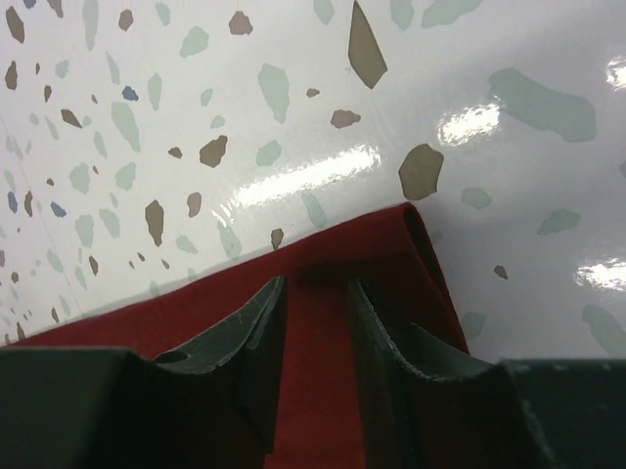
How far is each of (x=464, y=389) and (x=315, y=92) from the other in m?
0.121

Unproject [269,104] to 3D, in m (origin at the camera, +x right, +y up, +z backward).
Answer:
(-0.020, 0.053, -0.149)

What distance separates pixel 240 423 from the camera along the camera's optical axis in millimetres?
69

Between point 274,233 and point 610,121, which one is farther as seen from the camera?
point 274,233

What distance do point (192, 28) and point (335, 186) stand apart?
90 mm

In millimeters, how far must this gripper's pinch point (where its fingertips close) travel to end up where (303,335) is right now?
32

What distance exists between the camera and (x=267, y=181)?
0.159m

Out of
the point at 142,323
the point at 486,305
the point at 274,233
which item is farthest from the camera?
the point at 142,323

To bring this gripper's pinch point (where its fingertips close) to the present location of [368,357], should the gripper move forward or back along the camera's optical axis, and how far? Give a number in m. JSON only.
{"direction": "back", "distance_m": 0.052}

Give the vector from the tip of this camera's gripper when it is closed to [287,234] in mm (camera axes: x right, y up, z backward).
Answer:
(-13, 20, -13)

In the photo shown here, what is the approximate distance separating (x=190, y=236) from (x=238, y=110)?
69 millimetres

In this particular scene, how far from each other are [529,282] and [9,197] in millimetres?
325

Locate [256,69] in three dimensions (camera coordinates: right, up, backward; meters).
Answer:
(-0.025, 0.066, -0.148)

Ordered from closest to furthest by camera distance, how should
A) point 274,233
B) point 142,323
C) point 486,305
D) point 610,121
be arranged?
point 610,121 < point 486,305 < point 274,233 < point 142,323

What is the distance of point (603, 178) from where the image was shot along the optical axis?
4.15 inches

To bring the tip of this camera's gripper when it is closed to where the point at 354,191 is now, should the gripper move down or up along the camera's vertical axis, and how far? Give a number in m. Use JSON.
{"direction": "up", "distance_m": 0.036}

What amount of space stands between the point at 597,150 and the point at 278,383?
4.56 inches

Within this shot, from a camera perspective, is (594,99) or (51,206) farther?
(51,206)

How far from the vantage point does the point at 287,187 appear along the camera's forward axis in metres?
0.156

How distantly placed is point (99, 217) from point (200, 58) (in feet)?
0.391

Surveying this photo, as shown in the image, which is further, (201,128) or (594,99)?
(201,128)

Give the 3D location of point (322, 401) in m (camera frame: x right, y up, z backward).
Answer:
(0.001, -0.073, -0.174)

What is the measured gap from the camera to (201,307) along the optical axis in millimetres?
197

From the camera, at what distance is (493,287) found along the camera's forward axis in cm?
12.8

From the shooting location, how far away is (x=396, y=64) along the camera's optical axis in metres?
0.123

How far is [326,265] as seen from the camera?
154 millimetres

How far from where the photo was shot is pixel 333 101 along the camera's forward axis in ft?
0.448
